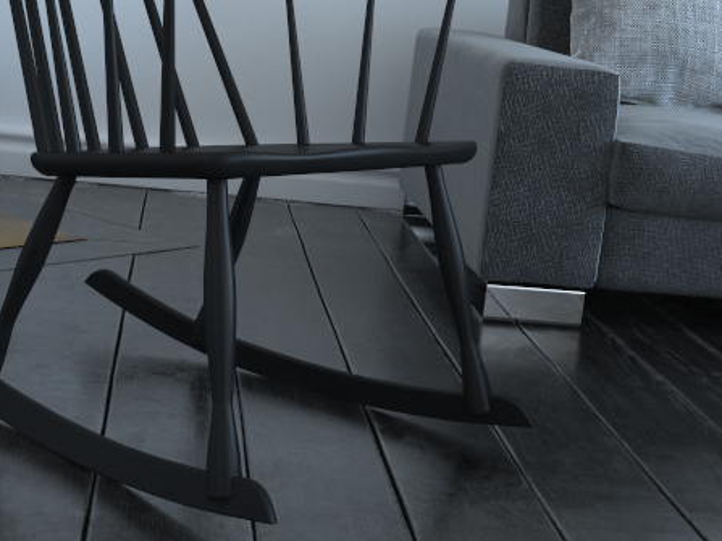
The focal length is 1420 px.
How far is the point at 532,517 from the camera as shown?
1.69 metres

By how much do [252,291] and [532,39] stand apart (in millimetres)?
1029

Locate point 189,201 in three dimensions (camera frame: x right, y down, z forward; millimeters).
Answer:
(-412, -171, 3497)

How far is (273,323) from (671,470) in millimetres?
792

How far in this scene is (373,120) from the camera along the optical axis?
3652mm

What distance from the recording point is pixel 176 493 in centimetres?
159

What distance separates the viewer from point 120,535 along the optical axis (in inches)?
60.3

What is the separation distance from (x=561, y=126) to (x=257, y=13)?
1266 millimetres

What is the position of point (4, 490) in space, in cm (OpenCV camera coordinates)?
(-38, 23, 162)

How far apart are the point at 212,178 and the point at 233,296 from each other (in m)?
0.13

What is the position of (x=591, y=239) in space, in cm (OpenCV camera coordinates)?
(42, -5, 258)

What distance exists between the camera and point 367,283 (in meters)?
2.82

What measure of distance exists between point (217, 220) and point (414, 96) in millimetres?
1907

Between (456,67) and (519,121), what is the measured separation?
0.45 m

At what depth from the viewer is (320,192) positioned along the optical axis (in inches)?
144

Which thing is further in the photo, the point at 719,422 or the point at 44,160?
the point at 719,422

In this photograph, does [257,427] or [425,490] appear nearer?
[425,490]

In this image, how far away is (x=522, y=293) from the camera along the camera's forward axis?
8.54ft

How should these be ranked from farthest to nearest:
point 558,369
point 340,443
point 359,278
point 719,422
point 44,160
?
point 359,278 → point 558,369 → point 719,422 → point 340,443 → point 44,160

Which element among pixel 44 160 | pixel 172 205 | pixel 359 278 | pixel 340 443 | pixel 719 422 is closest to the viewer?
pixel 44 160

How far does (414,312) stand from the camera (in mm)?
2624

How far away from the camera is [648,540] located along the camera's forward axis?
1.66 m

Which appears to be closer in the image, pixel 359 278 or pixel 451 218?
pixel 451 218
